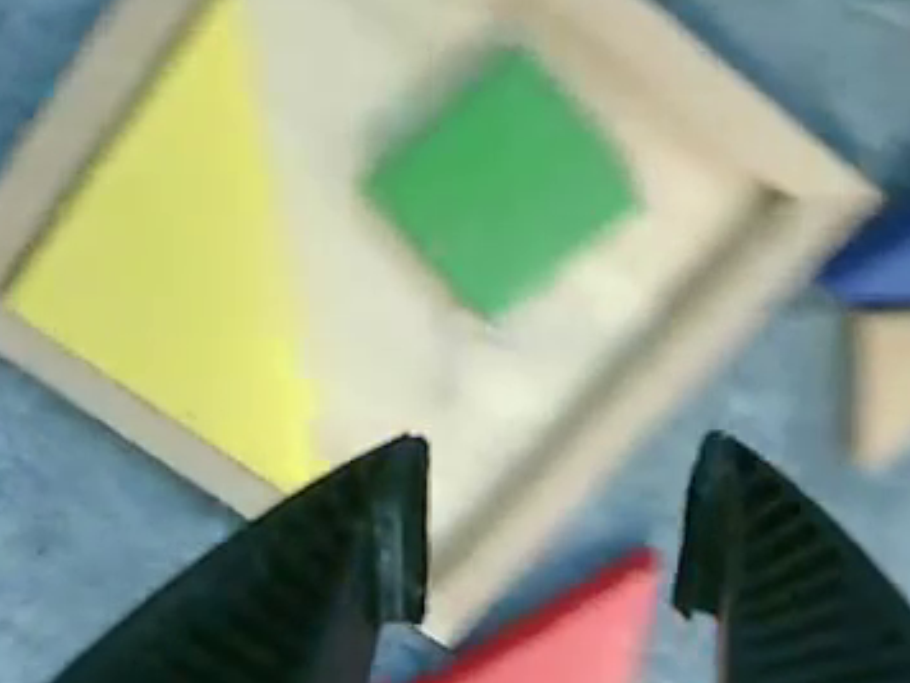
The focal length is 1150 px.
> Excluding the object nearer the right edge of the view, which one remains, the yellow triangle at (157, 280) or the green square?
the yellow triangle
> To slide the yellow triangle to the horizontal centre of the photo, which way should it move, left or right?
right
